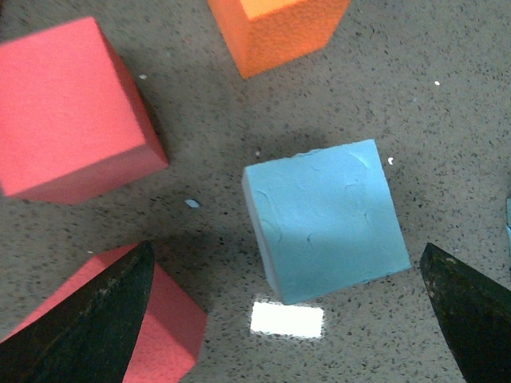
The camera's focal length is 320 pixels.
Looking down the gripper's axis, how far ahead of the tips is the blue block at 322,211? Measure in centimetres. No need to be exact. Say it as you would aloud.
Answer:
Three centimetres
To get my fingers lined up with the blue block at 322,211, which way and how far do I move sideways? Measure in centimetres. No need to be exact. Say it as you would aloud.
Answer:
Right by two centimetres
